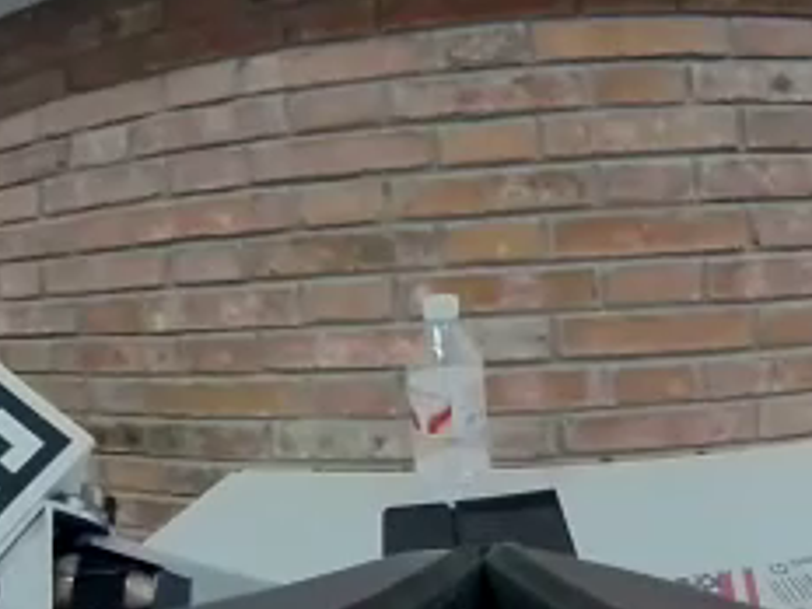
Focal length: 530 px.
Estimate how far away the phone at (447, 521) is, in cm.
35.2
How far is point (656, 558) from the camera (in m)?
0.382
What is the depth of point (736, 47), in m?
0.583
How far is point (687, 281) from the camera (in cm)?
60.9
